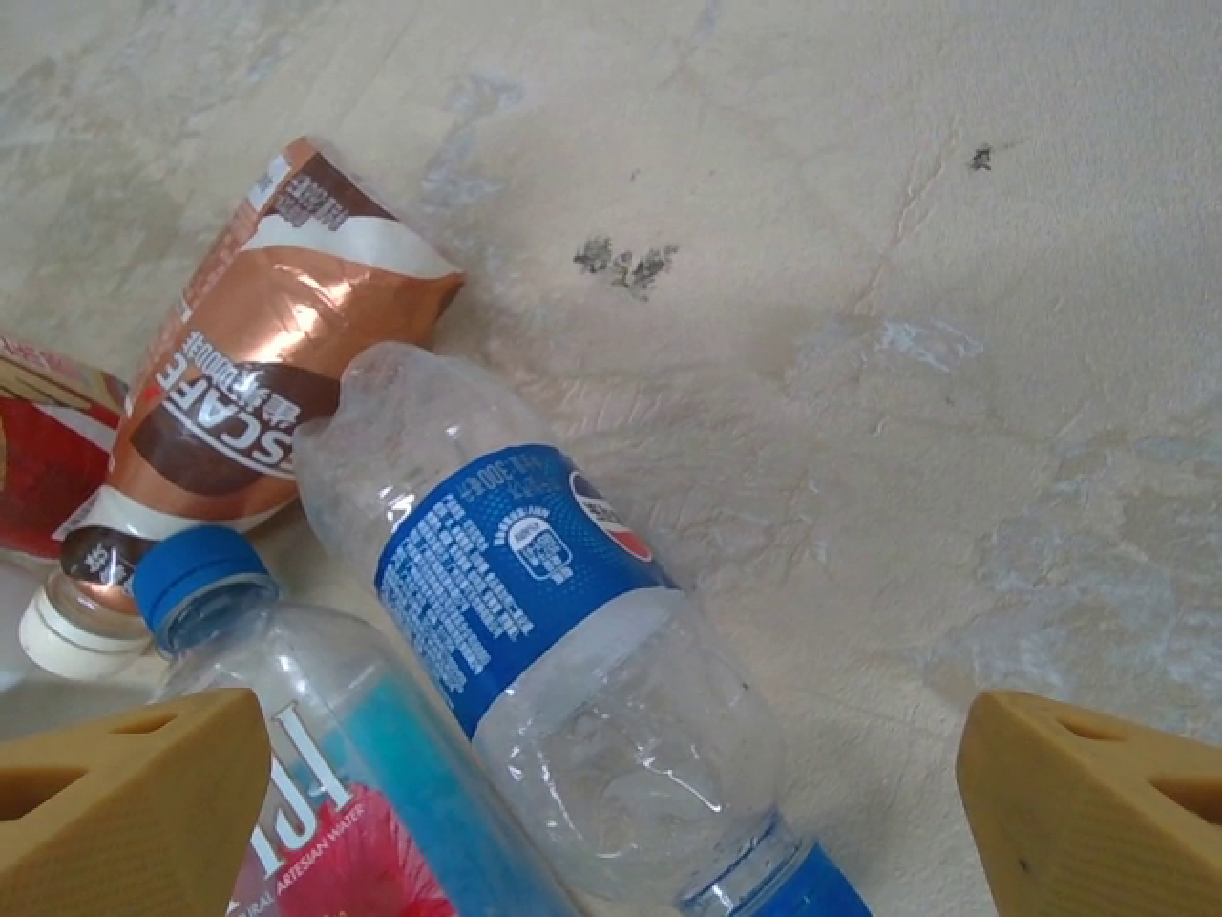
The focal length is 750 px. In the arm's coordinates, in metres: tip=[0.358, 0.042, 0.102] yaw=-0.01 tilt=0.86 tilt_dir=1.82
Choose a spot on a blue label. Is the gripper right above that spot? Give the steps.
Blue label: pixel (533, 612)
Spot straight below the gripper: (684, 727)
Error right in the picture ≈ -0.026 m
Error up in the picture ≈ 0.020 m
Picture right, in the arm's axes = (cos(yaw), sin(yaw)) = (cos(-0.01), sin(-0.01)) = (1.000, -0.010)
Picture up, in the arm's axes = (-sin(yaw), cos(yaw)) = (0.010, 1.000)
Move = error right * picture right + error up * picture up = -0.026 * (1.000, -0.010) + 0.020 * (0.010, 1.000) = (-0.026, 0.020) m
Goal = tip + move = (0.358, 0.042) + (-0.026, 0.020) = (0.332, 0.062) m
Distance to move = sqrt((-0.026)^2 + 0.020^2) = 0.033 m
Lined up (within 0.02 m)? 0.033 >= 0.02, so no
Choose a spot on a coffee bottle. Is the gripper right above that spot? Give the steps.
Coffee bottle: pixel (249, 381)
Spot straight below the gripper: (684, 727)
Error right in the picture ≈ -0.105 m
Error up in the picture ≈ 0.080 m
Picture right, in the arm's axes = (cos(yaw), sin(yaw)) = (cos(-0.01), sin(-0.01)) = (1.000, -0.010)
Picture up, in the arm's axes = (-sin(yaw), cos(yaw)) = (0.010, 1.000)
Move = error right * picture right + error up * picture up = -0.105 * (1.000, -0.010) + 0.080 * (0.010, 1.000) = (-0.104, 0.081) m
Goal = tip + move = (0.358, 0.042) + (-0.104, 0.081) = (0.254, 0.123) m
Distance to move = sqrt((-0.104)^2 + 0.081^2) = 0.132 m
Lined up (within 0.02 m)? 0.132 >= 0.02, so no
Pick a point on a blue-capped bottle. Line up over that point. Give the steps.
Blue-capped bottle: pixel (325, 765)
Spot straight below the gripper: (684, 727)
Error right in the picture ≈ -0.070 m
Error up in the picture ≈ -0.008 m
Picture right, in the arm's axes = (cos(yaw), sin(yaw)) = (cos(-0.01), sin(-0.01)) = (1.000, -0.010)
Picture up, in the arm's axes = (-sin(yaw), cos(yaw)) = (0.010, 1.000)
Move = error right * picture right + error up * picture up = -0.070 * (1.000, -0.010) + (-0.008) * (0.010, 1.000) = (-0.070, -0.007) m
Goal = tip + move = (0.358, 0.042) + (-0.070, -0.007) = (0.288, 0.035) m
Distance to move = sqrt((-0.070)^2 + (-0.007)^2) = 0.070 m
Lined up before the move (within 0.02 m)? 0.070 >= 0.02, so no
